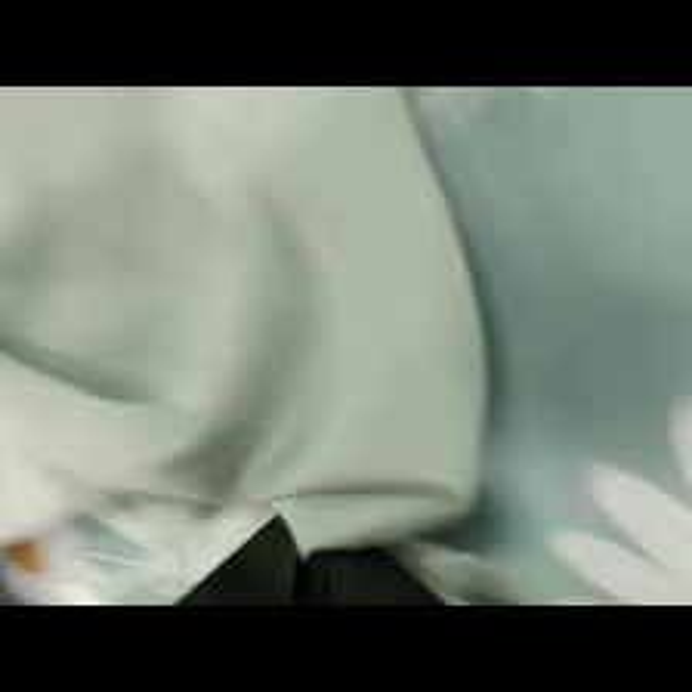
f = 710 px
In this image, the depth of pixel column 502, row 298 is roughly 12.9 centimetres.
The distance between the lens and pixel column 591, row 214 is 11.1 centimetres.
Pixel column 492, row 554 appears at a camera distance of 16.4 centimetres.
The estimated depth of pixel column 498, row 168 from the camera is 11.4 centimetres.
In this photo, of pixel column 554, row 189 and pixel column 526, row 353, the one closer to the camera is pixel column 554, row 189.
